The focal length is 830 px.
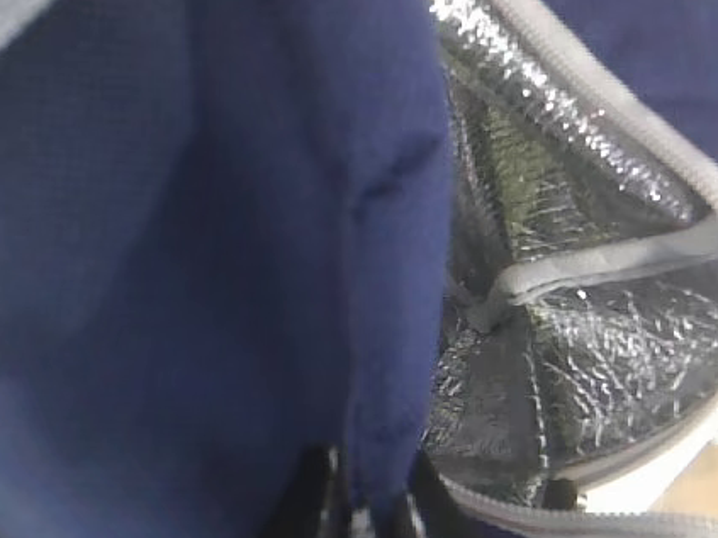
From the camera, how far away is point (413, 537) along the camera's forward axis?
9.1 cm

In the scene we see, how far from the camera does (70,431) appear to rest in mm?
128

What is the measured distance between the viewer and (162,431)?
129 millimetres

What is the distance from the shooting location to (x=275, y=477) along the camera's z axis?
0.415ft

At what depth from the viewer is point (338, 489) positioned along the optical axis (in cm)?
10.2
